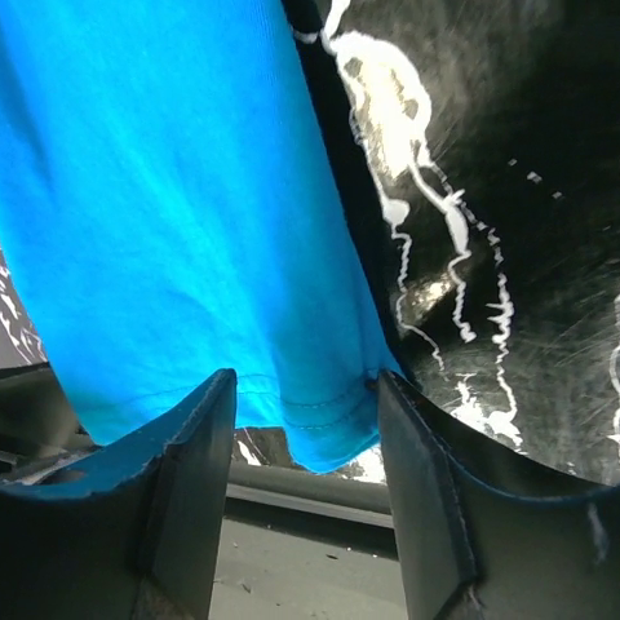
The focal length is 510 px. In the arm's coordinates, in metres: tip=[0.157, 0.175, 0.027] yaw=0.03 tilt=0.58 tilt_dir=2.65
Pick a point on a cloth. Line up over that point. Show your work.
Cloth: pixel (138, 136)
Where the gripper would land: (305, 381)
Offset right in the picture ~ -0.049 m
Offset up in the picture ~ 0.066 m
Picture right, in the arm's axes = (cos(yaw), sin(yaw)) = (cos(0.03), sin(0.03)) = (1.000, 0.030)
Picture up, in the arm's axes = (-sin(yaw), cos(yaw)) = (-0.030, 1.000)
Move = offset right * picture right + offset up * picture up = -0.049 * (1.000, 0.030) + 0.066 * (-0.030, 1.000) = (-0.051, 0.065) m
Goal = tip + move = (0.157, 0.175) + (-0.051, 0.065) = (0.106, 0.240) m
Distance to move = sqrt((-0.051)**2 + 0.065**2) = 0.083 m
Lined up already (within 0.02 m)? 0.083 >= 0.02, so no
